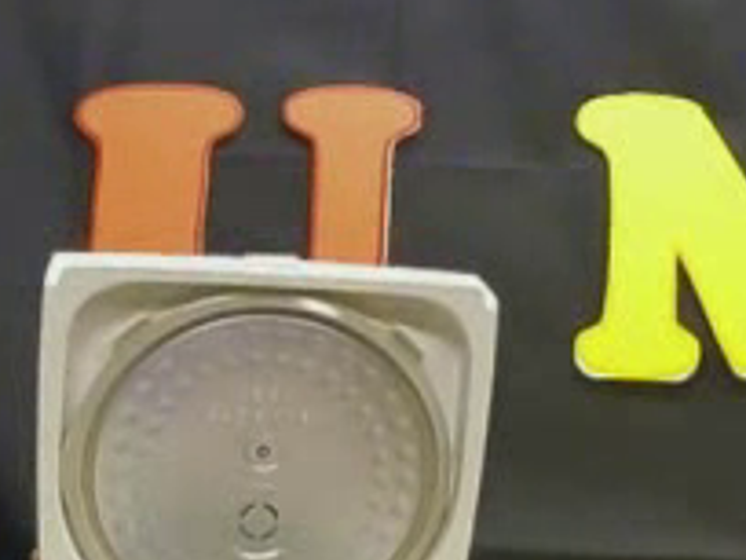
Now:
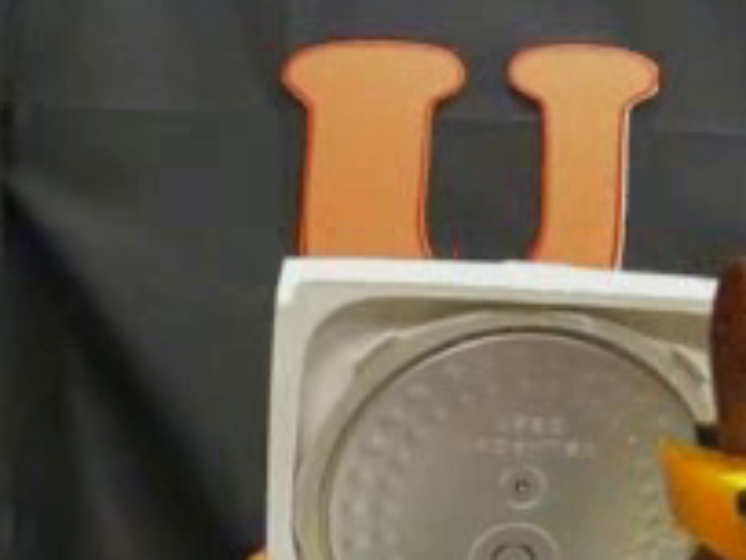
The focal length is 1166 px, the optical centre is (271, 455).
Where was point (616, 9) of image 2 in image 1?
[385, 52]
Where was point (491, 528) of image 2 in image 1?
[237, 491]
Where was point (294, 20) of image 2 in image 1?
[87, 64]
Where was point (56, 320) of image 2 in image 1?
out of view
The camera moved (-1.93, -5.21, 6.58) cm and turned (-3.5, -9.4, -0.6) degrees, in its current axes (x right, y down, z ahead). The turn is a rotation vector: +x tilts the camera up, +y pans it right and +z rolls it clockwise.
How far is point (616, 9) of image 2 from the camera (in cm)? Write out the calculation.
In image 1: (385, 52)
Lens distortion: too large to triangulate
Estimated depth ≈ 86.6 cm
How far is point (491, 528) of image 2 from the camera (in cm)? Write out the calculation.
In image 1: (237, 491)
Lens distortion: too large to triangulate
Estimated depth ≈ 50.9 cm
